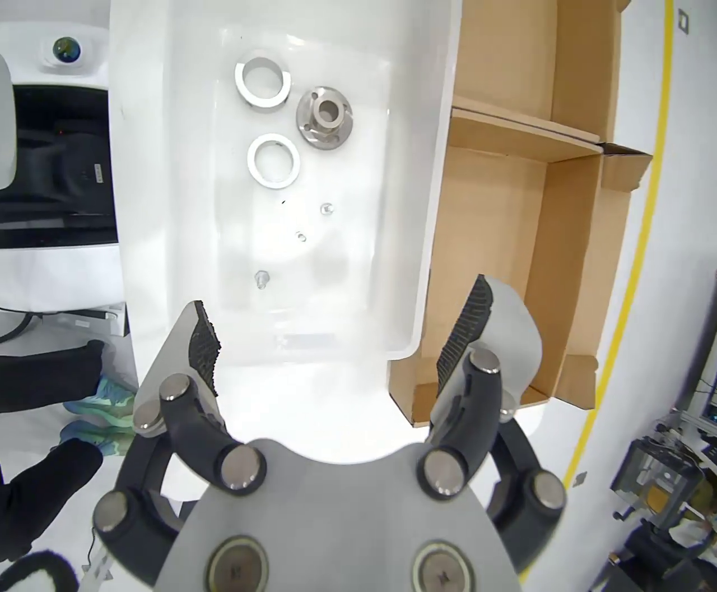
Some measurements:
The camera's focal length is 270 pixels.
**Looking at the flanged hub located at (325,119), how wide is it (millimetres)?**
roughly 54 millimetres

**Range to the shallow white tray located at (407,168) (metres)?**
roughly 0.264 metres

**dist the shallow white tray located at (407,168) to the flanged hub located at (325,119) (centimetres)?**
roughly 9.2 centimetres

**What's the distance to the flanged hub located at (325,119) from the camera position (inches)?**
roughly 9.8 inches

